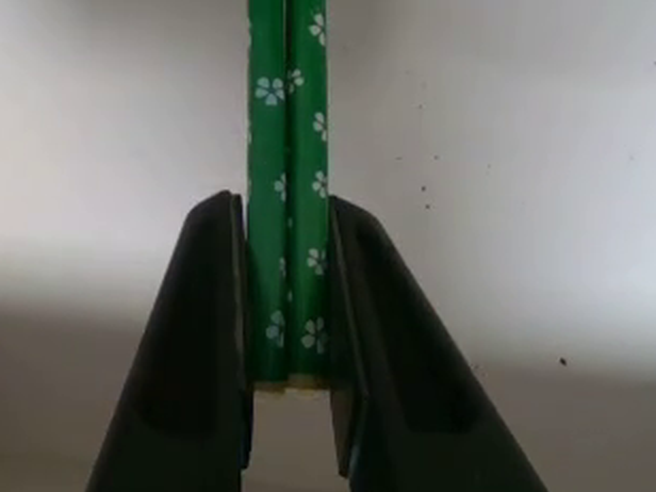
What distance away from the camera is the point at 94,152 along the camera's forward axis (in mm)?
206

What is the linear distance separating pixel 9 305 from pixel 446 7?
0.543ft

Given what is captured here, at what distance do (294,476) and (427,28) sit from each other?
142 mm

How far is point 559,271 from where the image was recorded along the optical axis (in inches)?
8.83

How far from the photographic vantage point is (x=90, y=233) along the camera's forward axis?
0.710 feet

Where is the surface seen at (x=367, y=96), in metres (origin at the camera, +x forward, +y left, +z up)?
(0.202, -0.011, 0.043)

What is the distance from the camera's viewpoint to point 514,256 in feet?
0.73

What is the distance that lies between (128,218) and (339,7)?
9.0 centimetres

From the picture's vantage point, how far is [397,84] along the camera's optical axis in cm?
20.1

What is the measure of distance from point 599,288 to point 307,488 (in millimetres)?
110

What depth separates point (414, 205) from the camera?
0.21m

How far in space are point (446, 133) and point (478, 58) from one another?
22 mm

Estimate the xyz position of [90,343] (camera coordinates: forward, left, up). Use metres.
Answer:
(0.230, 0.081, -0.034)

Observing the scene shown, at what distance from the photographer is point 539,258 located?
222mm

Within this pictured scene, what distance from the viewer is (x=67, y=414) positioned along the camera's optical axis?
23.8cm

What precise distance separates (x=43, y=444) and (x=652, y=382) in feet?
0.68

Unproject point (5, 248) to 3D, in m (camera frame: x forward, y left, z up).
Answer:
(0.217, 0.106, -0.001)

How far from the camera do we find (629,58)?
0.658 feet
